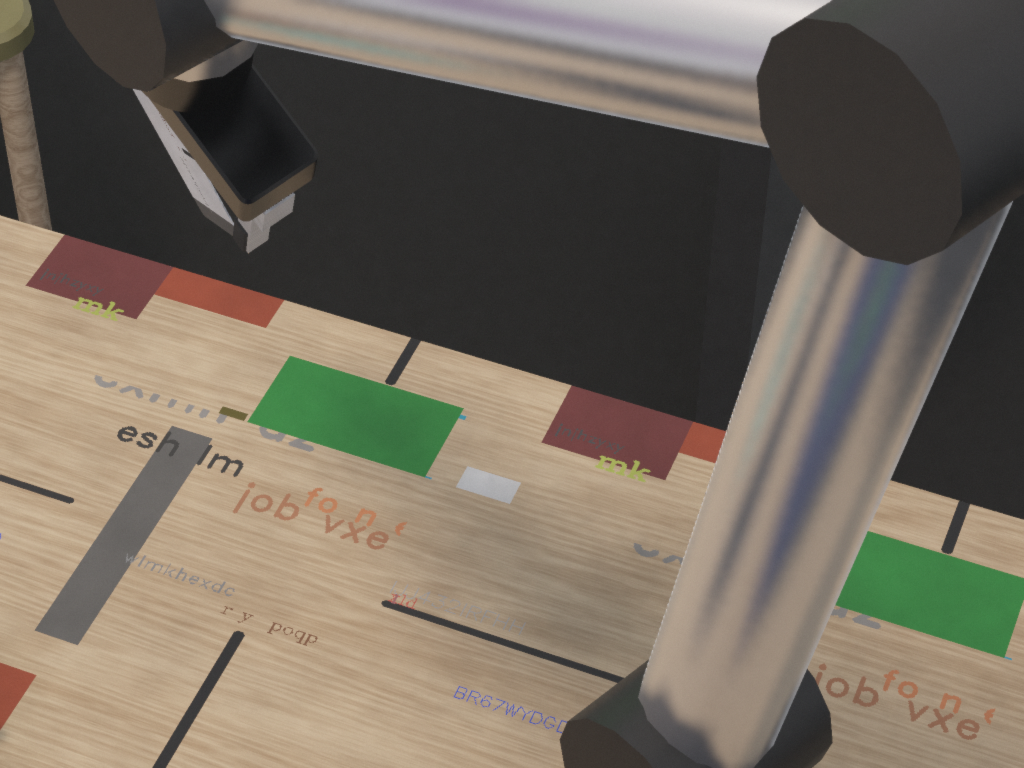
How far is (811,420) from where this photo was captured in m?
0.929

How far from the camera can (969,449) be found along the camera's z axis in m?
2.444

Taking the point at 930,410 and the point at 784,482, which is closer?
the point at 784,482

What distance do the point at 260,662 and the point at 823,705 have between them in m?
0.334

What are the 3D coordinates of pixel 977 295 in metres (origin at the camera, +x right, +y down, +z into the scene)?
(0.475, -0.090, 2.590)

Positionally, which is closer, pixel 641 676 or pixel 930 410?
pixel 641 676

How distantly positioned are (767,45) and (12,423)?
76.0 centimetres

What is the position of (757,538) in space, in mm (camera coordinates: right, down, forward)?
(96, 61, 996)

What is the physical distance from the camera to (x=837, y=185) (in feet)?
2.693

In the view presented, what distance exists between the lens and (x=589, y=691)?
1349mm

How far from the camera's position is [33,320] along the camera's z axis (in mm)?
1534

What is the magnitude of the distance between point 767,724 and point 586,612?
279mm

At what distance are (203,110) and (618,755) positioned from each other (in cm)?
34.6

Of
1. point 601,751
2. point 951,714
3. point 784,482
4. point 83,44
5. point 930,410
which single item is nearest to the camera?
point 784,482

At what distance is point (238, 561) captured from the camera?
1407 mm

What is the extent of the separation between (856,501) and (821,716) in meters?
0.230

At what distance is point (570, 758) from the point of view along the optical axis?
1.189 meters

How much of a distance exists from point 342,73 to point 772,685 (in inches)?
71.85

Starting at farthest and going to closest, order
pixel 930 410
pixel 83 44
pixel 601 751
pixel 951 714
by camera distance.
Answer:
pixel 930 410 → pixel 951 714 → pixel 601 751 → pixel 83 44

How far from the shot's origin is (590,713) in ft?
3.803

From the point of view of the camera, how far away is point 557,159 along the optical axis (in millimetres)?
2726

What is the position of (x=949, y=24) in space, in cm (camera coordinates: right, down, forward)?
(13.4, -11.0, 77.8)
